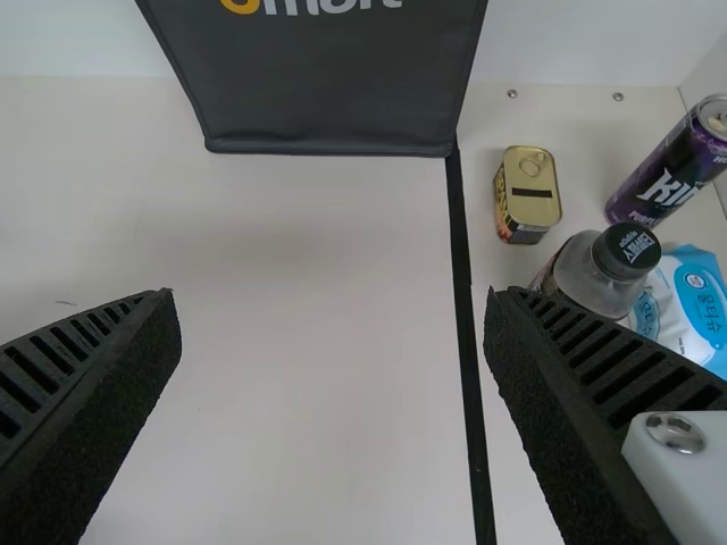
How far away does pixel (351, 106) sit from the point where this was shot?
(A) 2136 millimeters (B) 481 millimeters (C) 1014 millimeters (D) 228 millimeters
(B)
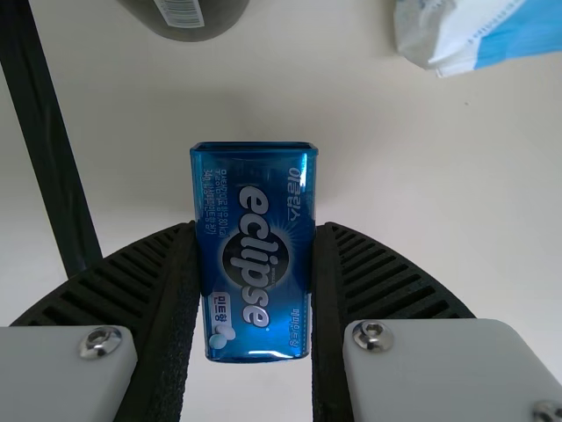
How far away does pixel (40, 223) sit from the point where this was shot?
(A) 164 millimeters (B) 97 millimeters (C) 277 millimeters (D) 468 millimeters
(A)
